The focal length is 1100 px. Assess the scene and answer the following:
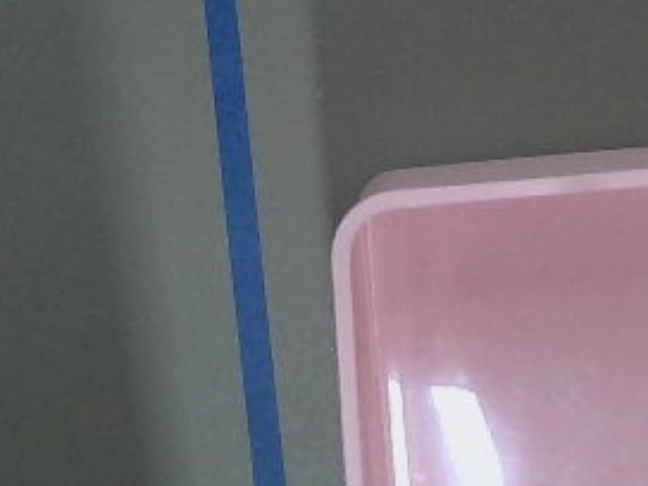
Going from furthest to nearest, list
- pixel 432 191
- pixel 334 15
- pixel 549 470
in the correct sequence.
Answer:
pixel 549 470
pixel 334 15
pixel 432 191

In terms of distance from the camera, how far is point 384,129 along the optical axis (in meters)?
0.342

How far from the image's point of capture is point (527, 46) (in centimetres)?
33.7

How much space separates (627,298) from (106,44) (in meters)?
0.181

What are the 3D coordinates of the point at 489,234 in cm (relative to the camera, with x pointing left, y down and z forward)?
(-5.2, -0.3, 34.5)

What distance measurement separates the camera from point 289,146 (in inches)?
13.51

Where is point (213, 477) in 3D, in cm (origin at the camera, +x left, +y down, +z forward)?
(3.5, 7.4, 36.4)

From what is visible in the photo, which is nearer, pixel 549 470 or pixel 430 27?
pixel 430 27

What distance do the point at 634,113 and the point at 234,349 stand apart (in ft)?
0.479

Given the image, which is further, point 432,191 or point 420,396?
point 420,396

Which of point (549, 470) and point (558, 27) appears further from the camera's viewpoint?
point (549, 470)

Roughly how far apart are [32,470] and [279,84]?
147 mm

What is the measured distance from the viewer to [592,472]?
0.359 metres

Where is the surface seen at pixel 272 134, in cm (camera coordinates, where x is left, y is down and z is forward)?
(1.6, -3.4, 34.2)

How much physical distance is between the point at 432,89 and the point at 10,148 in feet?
0.436

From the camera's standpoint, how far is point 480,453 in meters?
0.358

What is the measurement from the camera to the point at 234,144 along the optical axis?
0.343m

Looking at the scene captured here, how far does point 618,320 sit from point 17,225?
0.191 meters

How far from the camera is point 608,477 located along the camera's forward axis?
0.359m

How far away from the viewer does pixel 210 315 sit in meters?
0.354

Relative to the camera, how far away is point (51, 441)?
1.187ft

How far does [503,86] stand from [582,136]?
2.9cm

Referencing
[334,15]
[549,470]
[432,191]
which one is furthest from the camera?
[549,470]
